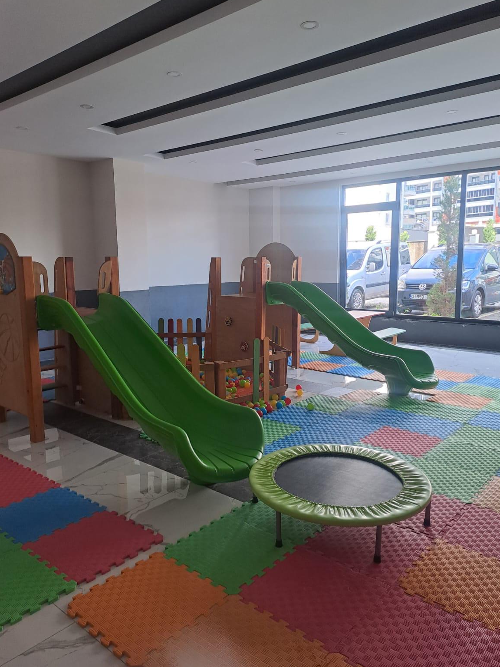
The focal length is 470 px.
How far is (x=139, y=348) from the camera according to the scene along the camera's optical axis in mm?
3891

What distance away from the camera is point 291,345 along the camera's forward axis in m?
6.41

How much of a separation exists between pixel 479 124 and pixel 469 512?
4.54 metres

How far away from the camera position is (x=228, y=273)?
960cm

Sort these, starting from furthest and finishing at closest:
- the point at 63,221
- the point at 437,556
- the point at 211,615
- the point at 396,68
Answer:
1. the point at 63,221
2. the point at 396,68
3. the point at 437,556
4. the point at 211,615

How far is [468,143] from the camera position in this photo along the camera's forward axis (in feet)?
20.5

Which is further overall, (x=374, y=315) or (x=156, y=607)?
(x=374, y=315)

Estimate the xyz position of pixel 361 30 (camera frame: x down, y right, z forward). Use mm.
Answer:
(-2090, 767, 3254)

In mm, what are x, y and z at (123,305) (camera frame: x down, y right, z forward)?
(-238, -1086, 4098)

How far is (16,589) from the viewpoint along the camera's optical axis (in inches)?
83.2

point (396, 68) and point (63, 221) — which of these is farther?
point (63, 221)

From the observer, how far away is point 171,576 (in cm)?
218

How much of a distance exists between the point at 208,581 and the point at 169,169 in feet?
22.3

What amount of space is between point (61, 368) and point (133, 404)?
2.28m

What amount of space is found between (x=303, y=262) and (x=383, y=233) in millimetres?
1660

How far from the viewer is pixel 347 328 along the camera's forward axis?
5.95m

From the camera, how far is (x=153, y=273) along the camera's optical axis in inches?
320

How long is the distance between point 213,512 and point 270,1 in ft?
10.0

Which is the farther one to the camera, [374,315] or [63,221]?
[374,315]

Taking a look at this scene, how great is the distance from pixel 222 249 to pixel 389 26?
633cm

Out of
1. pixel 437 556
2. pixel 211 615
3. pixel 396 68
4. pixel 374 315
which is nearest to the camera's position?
pixel 211 615

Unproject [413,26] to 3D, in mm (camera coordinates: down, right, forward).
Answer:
(-2213, 1181, 3399)

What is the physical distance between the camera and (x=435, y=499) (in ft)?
9.46
